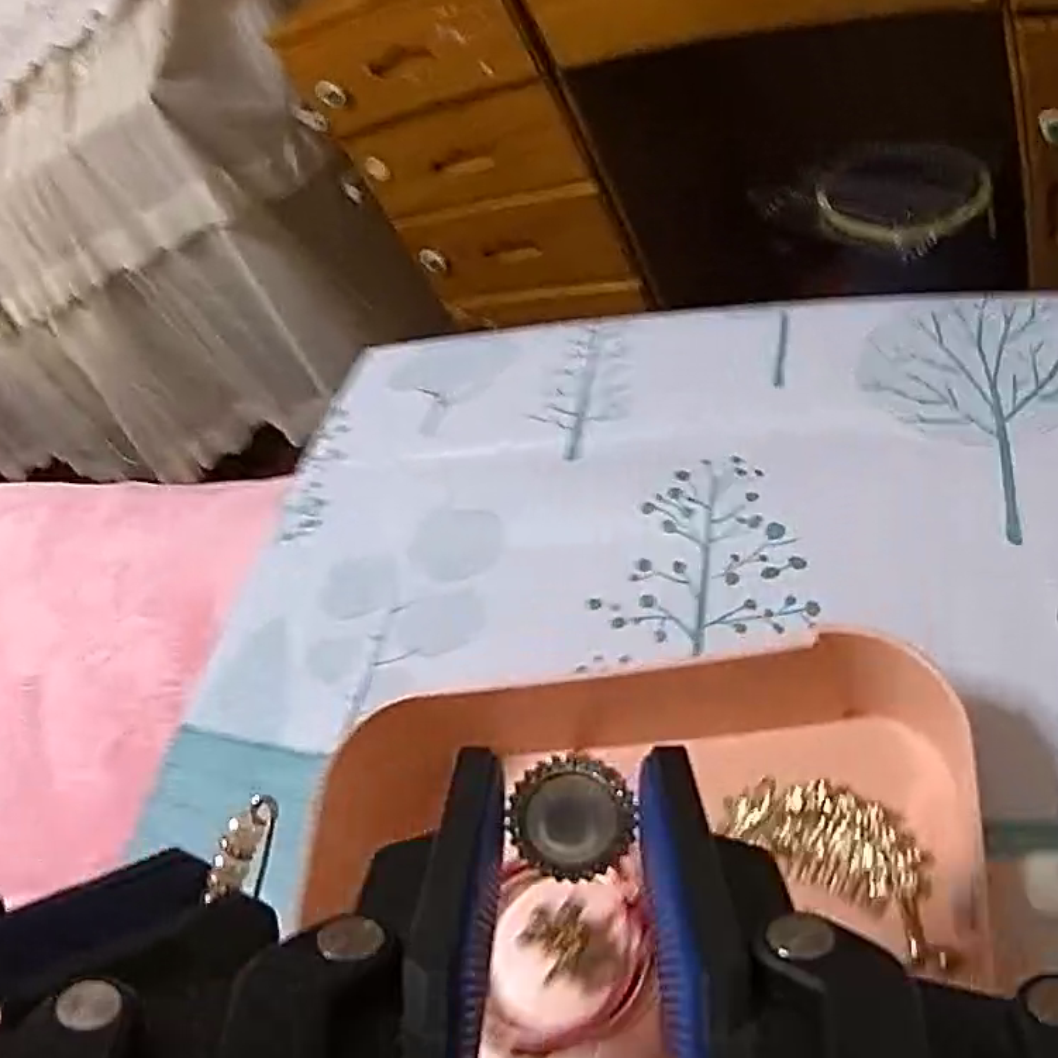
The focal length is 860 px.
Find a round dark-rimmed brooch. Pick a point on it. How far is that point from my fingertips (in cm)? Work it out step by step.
Where the fingertips would meet: pixel (575, 785), depth: about 12.9 cm
Round dark-rimmed brooch: pixel (569, 819), depth: about 12.7 cm
Forward = object depth - fingertip depth = 12.7 - 12.9 = -0.2 cm
Right of the fingertips: about -0.1 cm
Down from the fingertips: about 0.5 cm
Total distance = sqrt(forward^2 + right^2 + down^2) = sqrt((-0.2)^2 + (-0.1)^2 + 0.5^2) = 0.5 cm
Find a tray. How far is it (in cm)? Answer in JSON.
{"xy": [905, 692], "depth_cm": 20.2}
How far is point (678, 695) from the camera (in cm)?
22.5
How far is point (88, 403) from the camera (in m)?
1.523
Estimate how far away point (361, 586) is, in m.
0.343
